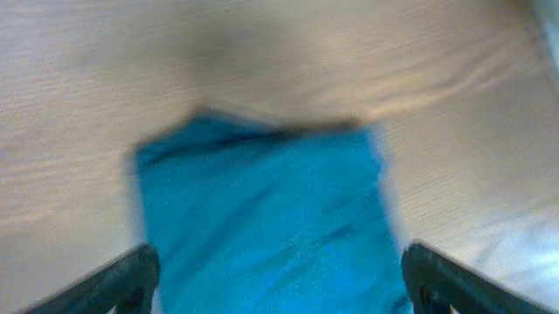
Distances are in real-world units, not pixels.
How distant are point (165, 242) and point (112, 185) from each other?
0.246ft

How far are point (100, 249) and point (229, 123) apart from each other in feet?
0.565

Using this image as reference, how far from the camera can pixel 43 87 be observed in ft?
0.877

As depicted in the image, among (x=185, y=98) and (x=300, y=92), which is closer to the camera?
(x=185, y=98)

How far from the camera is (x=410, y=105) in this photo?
1.093 ft

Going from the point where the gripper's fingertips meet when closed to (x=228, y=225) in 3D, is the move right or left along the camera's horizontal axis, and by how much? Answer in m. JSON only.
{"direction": "left", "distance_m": 0.053}

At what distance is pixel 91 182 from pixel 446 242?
38.6 cm

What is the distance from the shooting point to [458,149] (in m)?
0.339

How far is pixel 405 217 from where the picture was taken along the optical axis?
321 millimetres

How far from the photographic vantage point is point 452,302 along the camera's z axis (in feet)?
0.226

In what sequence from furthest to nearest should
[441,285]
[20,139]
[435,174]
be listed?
[435,174]
[20,139]
[441,285]

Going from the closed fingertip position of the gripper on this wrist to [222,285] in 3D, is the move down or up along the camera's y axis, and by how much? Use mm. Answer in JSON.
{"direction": "down", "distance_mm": 95}

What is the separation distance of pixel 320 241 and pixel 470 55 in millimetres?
297

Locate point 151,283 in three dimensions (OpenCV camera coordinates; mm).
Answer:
(-42, 41, 91)

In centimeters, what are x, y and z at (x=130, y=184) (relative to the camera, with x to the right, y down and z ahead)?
(-14.8, 2.6, 27.5)

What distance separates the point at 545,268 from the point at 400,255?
0.197m

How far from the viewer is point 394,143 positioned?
0.326 metres

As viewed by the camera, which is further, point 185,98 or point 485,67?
point 485,67

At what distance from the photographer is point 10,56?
0.264 meters

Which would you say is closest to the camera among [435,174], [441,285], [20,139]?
[441,285]

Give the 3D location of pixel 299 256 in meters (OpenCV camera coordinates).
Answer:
(0.018, 0.104, 0.298)

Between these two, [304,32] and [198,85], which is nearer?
[198,85]

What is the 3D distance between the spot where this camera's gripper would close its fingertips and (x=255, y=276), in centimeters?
21.4

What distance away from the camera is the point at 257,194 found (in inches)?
11.62

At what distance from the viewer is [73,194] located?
266 millimetres

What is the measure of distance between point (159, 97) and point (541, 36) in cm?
48.6

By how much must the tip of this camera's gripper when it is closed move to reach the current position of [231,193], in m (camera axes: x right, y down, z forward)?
(-0.050, 0.003, 0.195)
